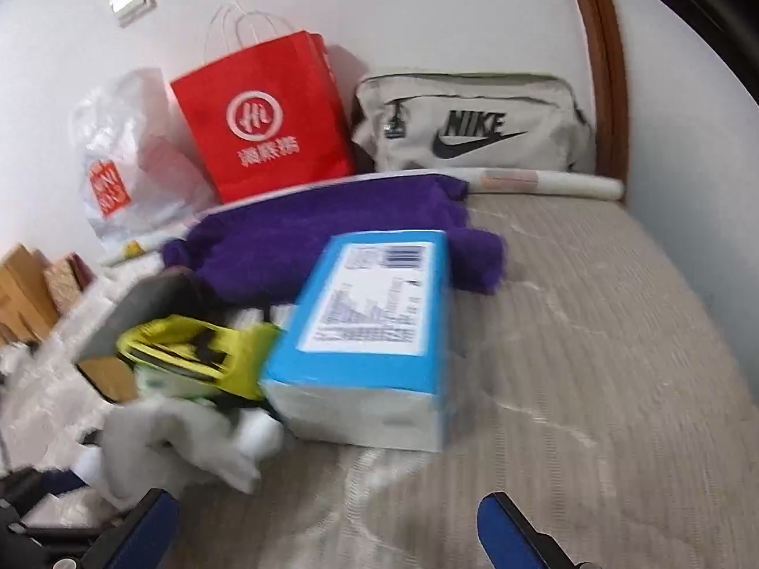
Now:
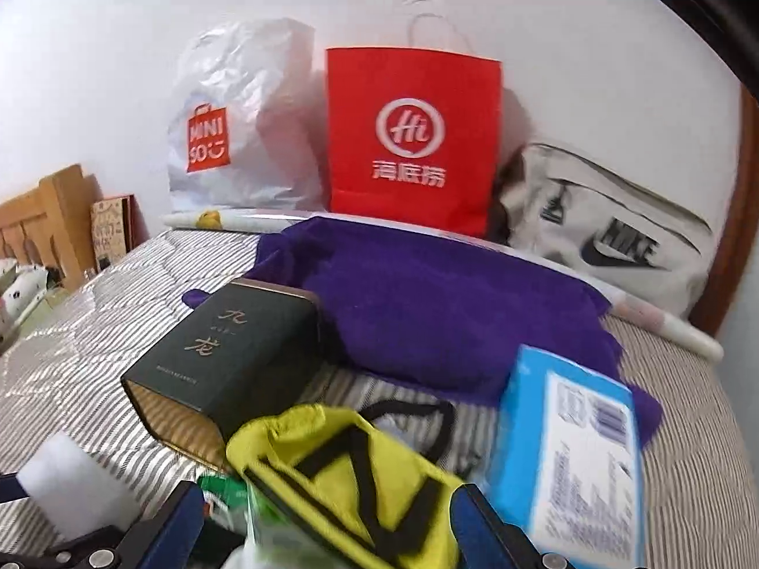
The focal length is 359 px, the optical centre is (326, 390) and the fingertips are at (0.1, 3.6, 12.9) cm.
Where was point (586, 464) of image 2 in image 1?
[366, 289]
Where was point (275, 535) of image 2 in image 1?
[152, 379]
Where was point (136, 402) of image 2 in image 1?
[91, 381]
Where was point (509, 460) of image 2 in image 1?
[298, 308]
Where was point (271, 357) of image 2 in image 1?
[161, 313]
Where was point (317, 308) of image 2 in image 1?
[185, 275]
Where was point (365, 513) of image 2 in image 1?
[198, 351]
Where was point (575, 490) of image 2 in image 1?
[350, 308]
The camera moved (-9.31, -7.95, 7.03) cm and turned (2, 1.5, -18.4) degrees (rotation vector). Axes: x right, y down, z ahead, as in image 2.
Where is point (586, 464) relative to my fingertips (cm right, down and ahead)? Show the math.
Match in image 1: (366, 289)
Lens distortion: too large to triangulate
Depth by eye: about 13.9 cm
Right of the camera: about 12.7 cm
Down from the camera: about 3.6 cm
Offset = (right, down, depth) - fingertips = (12.7, 3.6, 13.9) - (0.1, 3.6, 12.9) = (12.6, 0.0, 1.0) cm
Is that point where the fingertips would close? no
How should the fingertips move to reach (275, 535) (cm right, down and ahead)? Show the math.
Match in image 1: (152, 379)
Lens distortion: too large to triangulate
Depth by eye: about 12.4 cm
Right of the camera: about -1.9 cm
Down from the camera: about 5.3 cm
Offset = (right, down, depth) - fingertips = (-1.9, 5.3, 12.4) - (0.1, 3.6, 12.9) = (-2.0, 1.7, -0.5) cm
Is that point where the fingertips would close? maybe
